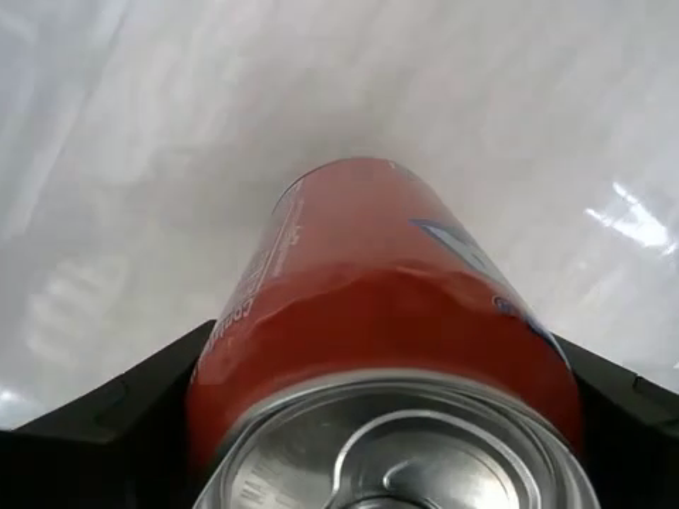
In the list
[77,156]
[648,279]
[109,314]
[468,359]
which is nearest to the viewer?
[468,359]

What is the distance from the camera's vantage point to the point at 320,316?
0.207ft

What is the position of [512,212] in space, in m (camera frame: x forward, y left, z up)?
(0.186, -0.068, 0.016)

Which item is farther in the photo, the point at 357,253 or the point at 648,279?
the point at 648,279

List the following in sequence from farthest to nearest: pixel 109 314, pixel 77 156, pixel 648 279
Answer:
pixel 648 279 → pixel 109 314 → pixel 77 156

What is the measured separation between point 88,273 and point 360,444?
14.6 cm

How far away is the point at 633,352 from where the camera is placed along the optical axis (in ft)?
0.71

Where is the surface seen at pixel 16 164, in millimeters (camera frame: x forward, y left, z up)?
(152, 113, 31)

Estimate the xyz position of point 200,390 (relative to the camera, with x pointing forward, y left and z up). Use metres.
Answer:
(0.066, 0.020, -0.020)

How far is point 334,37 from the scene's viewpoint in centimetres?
15.5

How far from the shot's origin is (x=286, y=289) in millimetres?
67

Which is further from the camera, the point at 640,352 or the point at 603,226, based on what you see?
the point at 640,352

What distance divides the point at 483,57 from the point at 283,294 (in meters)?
0.14

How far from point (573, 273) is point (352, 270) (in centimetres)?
16.4

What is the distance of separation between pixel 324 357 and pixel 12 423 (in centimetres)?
19.4

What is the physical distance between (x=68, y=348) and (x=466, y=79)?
0.18 meters

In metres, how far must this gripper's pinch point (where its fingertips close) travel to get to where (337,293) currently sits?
0.05

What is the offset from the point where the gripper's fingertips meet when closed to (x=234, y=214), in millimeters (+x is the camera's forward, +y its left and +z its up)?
(59, 42, 35)

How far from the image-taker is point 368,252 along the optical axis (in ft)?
0.24

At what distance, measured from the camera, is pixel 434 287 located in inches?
2.53

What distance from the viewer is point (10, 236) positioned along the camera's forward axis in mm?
160

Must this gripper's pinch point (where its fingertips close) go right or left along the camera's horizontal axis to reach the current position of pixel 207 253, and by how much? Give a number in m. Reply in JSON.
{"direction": "left", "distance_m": 0.054}

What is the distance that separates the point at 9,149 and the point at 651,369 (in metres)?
0.28

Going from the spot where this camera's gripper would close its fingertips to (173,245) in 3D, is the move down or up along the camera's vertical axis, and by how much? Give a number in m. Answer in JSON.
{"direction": "up", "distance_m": 0.024}

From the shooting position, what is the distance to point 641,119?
7.11 inches

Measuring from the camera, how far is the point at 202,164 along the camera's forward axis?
0.531ft

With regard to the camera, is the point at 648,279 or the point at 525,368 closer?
the point at 525,368
